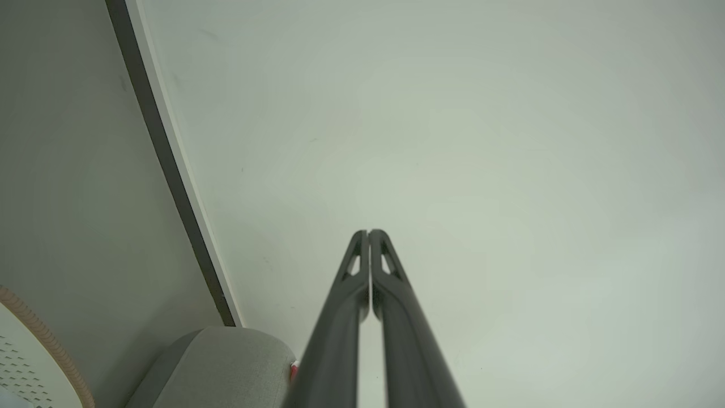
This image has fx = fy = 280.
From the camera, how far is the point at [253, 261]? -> 80.6 cm, roughly.
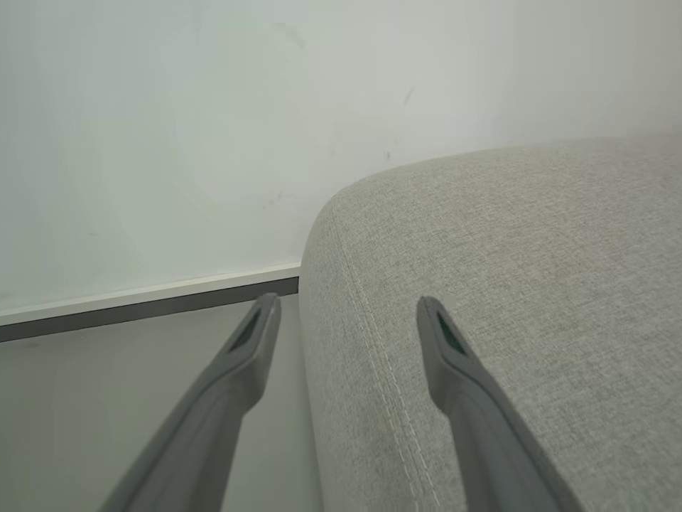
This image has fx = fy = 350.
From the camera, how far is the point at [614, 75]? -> 55.6 cm, roughly.
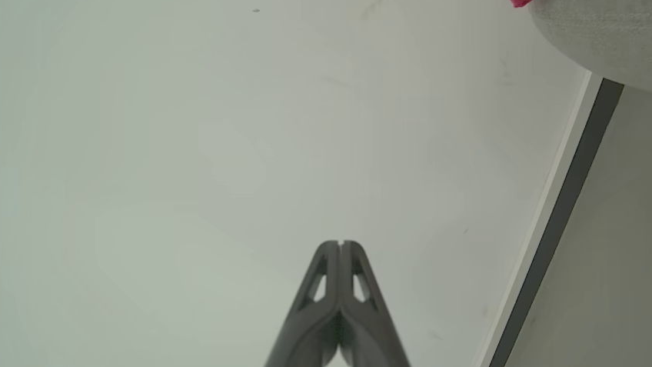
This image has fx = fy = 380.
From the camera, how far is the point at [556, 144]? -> 64.9 cm, roughly.
